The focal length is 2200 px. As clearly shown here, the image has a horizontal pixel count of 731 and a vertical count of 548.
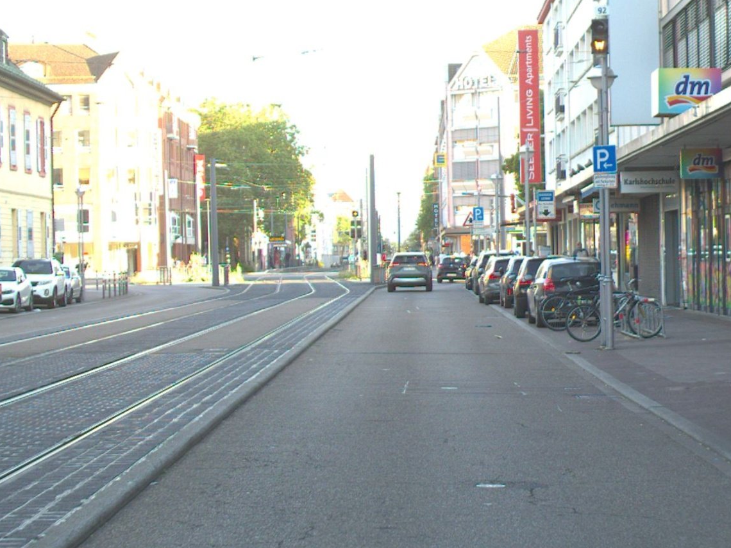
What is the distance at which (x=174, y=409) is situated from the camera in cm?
2009

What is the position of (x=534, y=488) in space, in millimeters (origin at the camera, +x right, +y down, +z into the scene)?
(1105, 1390, 14325)

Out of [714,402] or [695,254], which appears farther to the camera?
[695,254]

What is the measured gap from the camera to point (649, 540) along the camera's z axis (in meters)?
11.6

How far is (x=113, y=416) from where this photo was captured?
19.6 m

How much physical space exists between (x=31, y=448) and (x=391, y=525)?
16.2 feet

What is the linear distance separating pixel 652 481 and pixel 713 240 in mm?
35992

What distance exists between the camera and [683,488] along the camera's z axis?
14121mm

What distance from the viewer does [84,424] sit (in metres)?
18.8

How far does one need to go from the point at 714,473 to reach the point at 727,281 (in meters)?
33.0

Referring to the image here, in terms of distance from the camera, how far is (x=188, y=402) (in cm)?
2102

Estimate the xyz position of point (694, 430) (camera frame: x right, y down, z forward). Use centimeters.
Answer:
(287, 136, 1910)

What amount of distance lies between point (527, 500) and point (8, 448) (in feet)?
15.9

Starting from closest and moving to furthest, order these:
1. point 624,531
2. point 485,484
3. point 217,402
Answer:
point 624,531 → point 485,484 → point 217,402

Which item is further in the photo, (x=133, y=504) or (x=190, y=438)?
(x=190, y=438)

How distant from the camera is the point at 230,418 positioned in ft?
63.0

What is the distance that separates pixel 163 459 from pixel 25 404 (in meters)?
6.49

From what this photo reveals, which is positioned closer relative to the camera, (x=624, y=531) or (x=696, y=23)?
(x=624, y=531)

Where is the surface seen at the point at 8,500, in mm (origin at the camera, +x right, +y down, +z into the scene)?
(-2104, 1327, 13041)

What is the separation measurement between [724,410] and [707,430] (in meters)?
2.31

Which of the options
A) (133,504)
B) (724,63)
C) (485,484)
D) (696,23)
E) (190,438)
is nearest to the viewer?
(133,504)

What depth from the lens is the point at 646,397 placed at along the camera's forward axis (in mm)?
23671

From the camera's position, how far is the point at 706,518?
41.3ft
